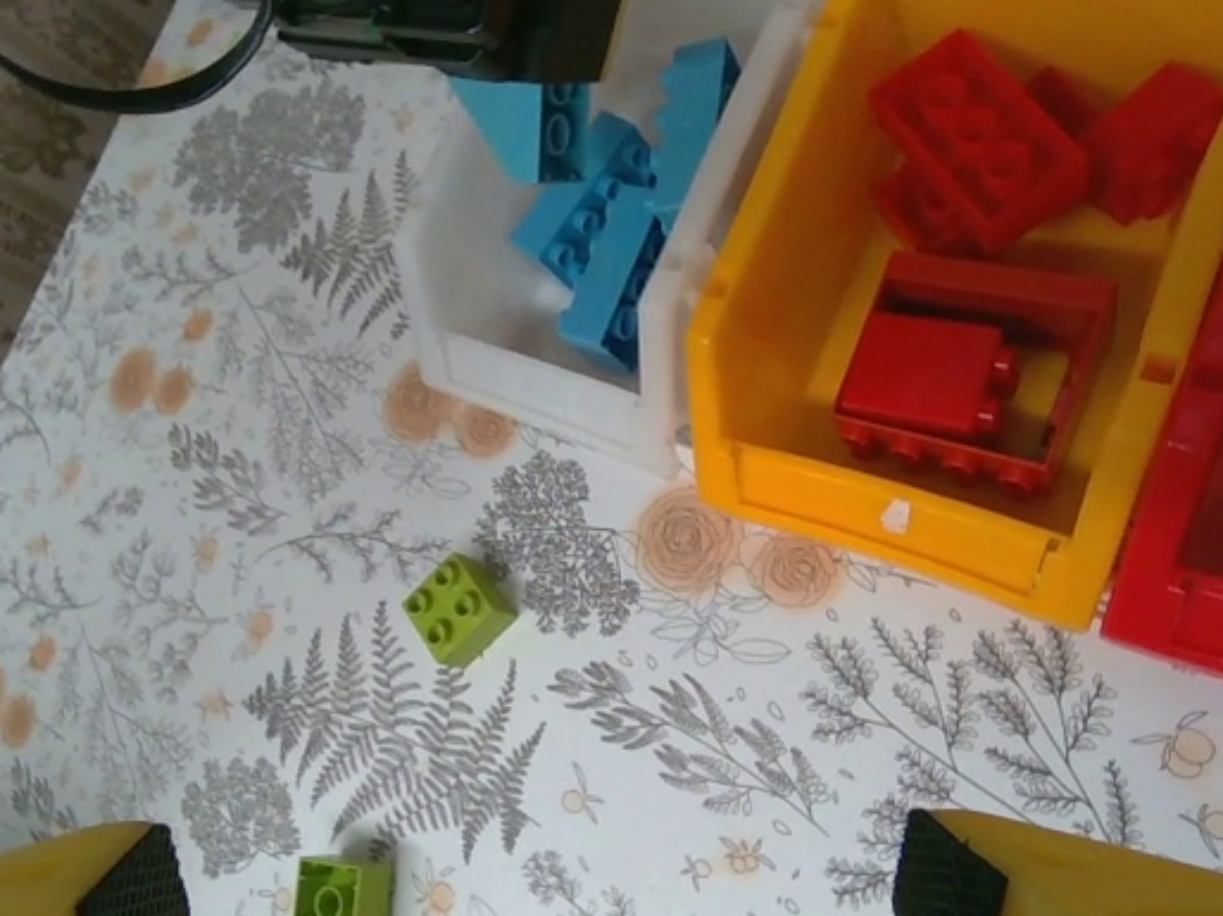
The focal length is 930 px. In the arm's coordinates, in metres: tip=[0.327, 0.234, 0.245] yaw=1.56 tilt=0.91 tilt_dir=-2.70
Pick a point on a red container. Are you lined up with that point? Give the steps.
Red container: at (1188, 603)
Going straight down, the gripper lands at: (908, 841)
Offset right in the image ~ 0.080 m
Offset up in the image ~ 0.053 m
Image right, in the arm's axes = (cos(yaw), sin(yaw)) = (cos(1.56), sin(1.56)) = (0.011, 1.000)
Image up, in the arm's axes = (-sin(yaw), cos(yaw)) = (-1.000, 0.011)
Move = offset right * image right + offset up * image up = 0.080 * (0.011, 1.000) + 0.053 * (-1.000, 0.011) = (-0.052, 0.081) m
Target = tip + move = (0.327, 0.234) + (-0.052, 0.081) = (0.275, 0.315) m
Length of the move = sqrt((-0.052)**2 + 0.081**2) = 0.096 m
Lined up (within 0.02 m)? 0.096 >= 0.02, so no
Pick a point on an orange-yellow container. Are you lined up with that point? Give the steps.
Orange-yellow container: at (879, 519)
Going straight down, the gripper lands at: (908, 841)
Offset right in the image ~ 0.012 m (as if seen from straight overhead; perspective puts the point's pixel left of the landing spot)
Offset up in the image ~ 0.089 m
Image right, in the arm's axes = (cos(yaw), sin(yaw)) = (cos(1.56), sin(1.56)) = (0.011, 1.000)
Image up, in the arm's axes = (-sin(yaw), cos(yaw)) = (-1.000, 0.011)
Move = offset right * image right + offset up * image up = 0.012 * (0.011, 1.000) + 0.089 * (-1.000, 0.011) = (-0.089, 0.013) m
Target = tip + move = (0.327, 0.234) + (-0.089, 0.013) = (0.238, 0.247) m
Length of the move = sqrt((-0.089)**2 + 0.013**2) = 0.090 m
Lined up (within 0.02 m)? 0.090 >= 0.02, so no
